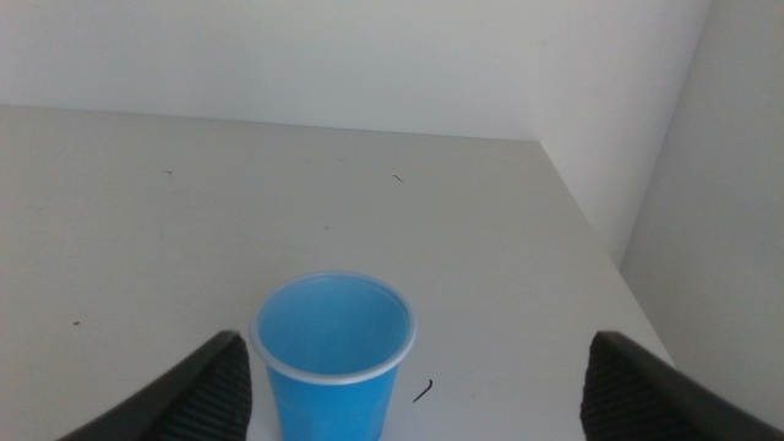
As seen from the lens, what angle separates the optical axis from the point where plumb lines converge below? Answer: 59°
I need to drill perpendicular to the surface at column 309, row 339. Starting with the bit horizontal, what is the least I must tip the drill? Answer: 6°
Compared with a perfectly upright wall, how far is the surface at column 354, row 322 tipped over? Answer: 6°
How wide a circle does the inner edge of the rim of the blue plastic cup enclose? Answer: 6 centimetres
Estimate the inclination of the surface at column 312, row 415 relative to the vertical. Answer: 10°
